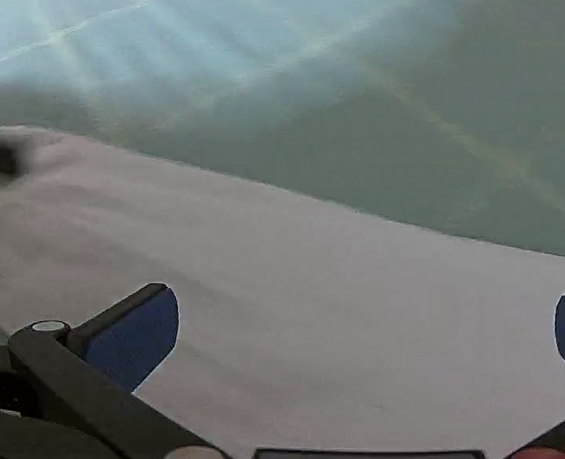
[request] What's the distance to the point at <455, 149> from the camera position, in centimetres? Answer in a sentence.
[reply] The range from the camera to the point at <455, 149> is 28.3 centimetres.
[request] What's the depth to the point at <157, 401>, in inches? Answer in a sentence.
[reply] In camera coordinates, the point at <157, 401> has a depth of 8.2 inches.
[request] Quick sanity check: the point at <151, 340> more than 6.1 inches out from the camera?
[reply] no
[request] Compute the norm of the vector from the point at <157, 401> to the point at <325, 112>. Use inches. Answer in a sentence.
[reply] The vector from the point at <157, 401> to the point at <325, 112> has a length of 7.1 inches.
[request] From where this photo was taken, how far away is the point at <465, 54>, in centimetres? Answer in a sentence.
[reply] The z-distance from the camera to the point at <465, 54> is 33.5 centimetres.
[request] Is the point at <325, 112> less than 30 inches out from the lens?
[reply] yes
